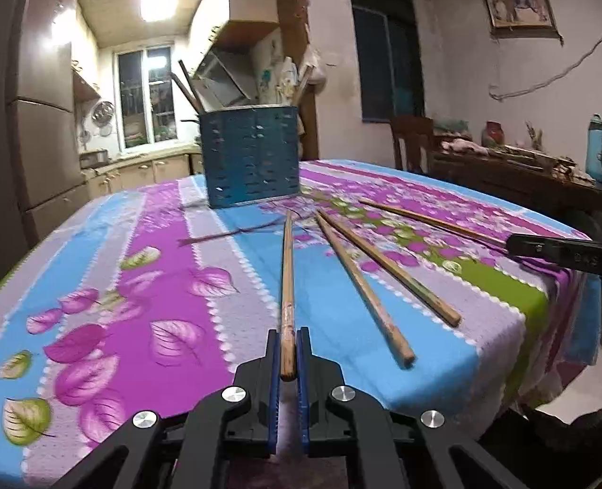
Q1. i need the depth for the blue perforated holder at 250,161
(Unit: inches) Digits only.
A1. 15.9

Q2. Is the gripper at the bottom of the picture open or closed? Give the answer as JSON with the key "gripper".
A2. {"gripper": "closed"}

Q3. What's nearer the camera in this picture, point 210,153 or point 451,395?
A3. point 451,395

Q4. Estimate depth: the wooden chopstick at 287,279. (Unit: inches) Digits only.
A4. 7.4

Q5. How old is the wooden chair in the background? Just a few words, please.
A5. Can't tell from a photo.

Q6. What's the distance from my viewpoint to the flowered cloth at 136,279? (Unit: inches) Digits only.
A6. 8.7

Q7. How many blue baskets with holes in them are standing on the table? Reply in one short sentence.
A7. There is one blue basket on the table.

